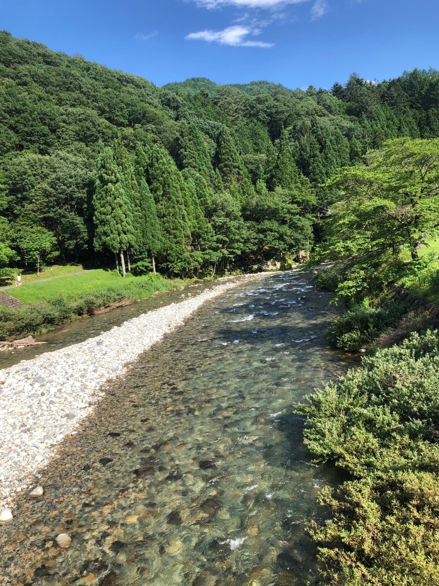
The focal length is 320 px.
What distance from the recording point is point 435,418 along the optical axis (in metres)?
5.93

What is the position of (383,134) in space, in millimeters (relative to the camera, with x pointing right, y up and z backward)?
(40037, 38790, -77753)

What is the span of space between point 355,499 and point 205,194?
49.0 m

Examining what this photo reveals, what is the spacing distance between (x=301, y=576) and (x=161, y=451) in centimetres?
418

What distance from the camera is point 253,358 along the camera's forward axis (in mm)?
12908

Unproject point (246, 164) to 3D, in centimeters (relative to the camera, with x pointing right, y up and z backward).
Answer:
(666, 3120, -7716)

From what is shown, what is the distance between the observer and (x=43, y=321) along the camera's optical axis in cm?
2279

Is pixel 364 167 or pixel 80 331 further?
pixel 80 331

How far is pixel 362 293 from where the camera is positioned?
1700 centimetres

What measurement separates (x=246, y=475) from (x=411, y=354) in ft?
17.4

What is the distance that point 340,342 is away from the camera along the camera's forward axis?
1245 cm

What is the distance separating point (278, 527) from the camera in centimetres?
535

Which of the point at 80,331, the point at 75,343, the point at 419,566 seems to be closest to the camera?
the point at 419,566

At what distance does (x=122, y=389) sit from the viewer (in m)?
11.7

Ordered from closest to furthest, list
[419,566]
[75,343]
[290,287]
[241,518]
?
1. [419,566]
2. [241,518]
3. [75,343]
4. [290,287]

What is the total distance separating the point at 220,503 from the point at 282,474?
137 centimetres

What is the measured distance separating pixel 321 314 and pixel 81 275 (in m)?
30.4

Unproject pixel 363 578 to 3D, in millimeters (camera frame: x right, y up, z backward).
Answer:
(1690, -3331, -3719)

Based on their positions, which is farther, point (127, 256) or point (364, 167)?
point (127, 256)

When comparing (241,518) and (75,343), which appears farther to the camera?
(75,343)

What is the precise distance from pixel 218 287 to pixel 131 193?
19391mm

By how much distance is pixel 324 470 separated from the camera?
633 cm

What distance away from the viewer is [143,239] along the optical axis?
4164 cm
